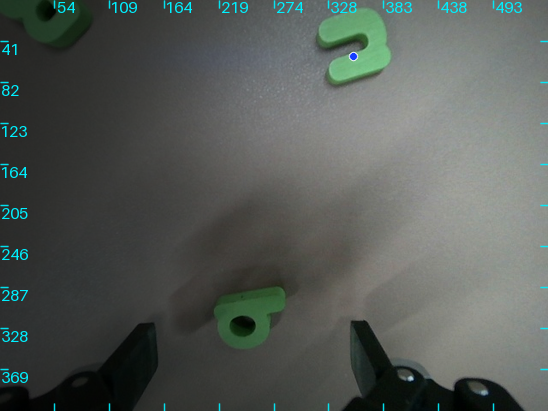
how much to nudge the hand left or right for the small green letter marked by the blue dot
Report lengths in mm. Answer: right by 40
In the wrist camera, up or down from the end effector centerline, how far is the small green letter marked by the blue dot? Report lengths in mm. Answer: up by 120
